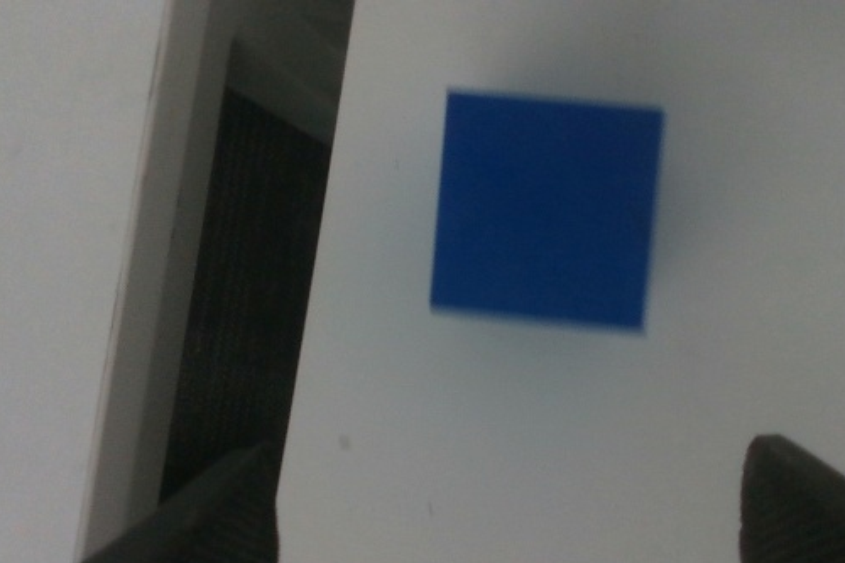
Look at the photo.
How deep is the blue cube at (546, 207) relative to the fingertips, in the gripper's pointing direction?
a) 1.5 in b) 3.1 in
b
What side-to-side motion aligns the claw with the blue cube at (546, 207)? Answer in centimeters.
1.2 cm right
